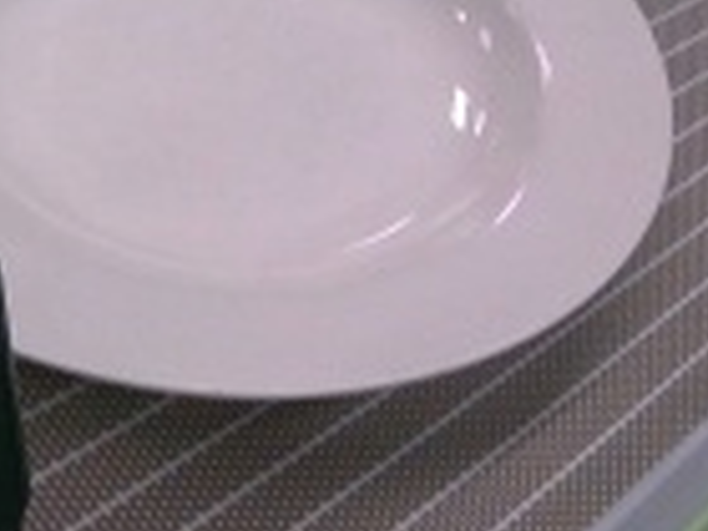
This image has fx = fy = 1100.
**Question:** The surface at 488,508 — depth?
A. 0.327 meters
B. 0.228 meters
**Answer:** B

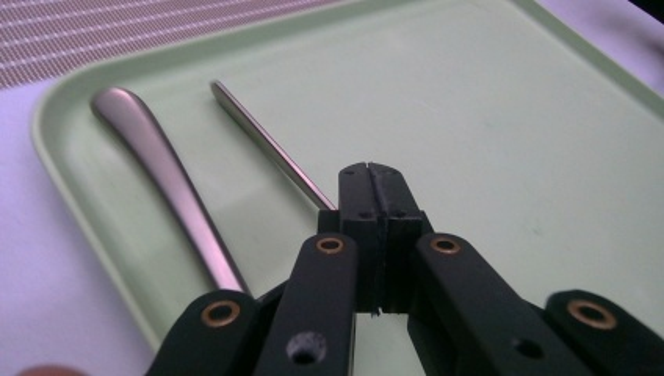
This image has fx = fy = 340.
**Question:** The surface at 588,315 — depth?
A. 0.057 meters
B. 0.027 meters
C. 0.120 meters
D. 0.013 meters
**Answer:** A

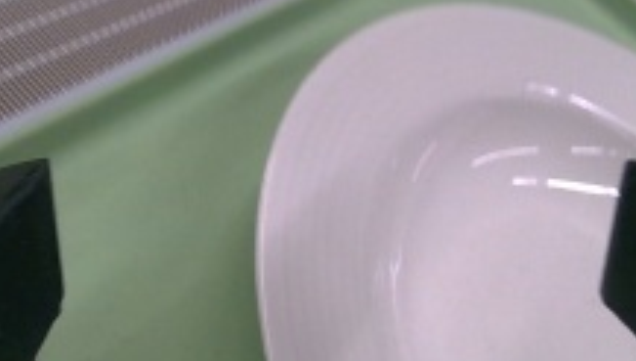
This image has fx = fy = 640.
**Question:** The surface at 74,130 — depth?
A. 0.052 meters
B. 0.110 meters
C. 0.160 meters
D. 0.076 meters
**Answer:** C

